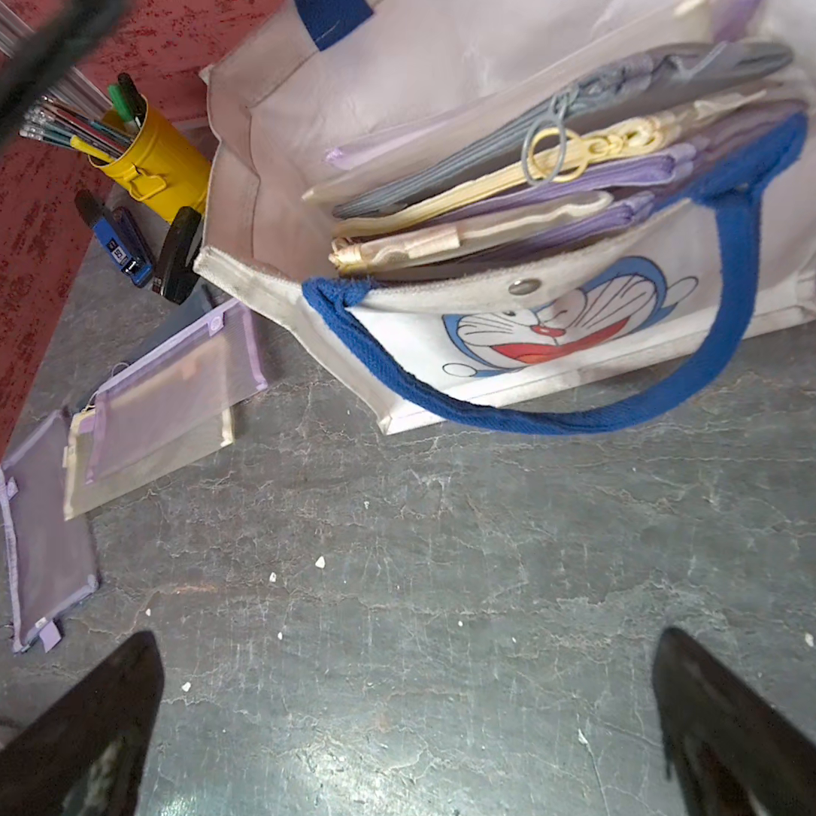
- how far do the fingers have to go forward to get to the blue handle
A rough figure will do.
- 0.11 meters.
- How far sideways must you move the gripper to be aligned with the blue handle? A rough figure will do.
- 0.10 meters right.
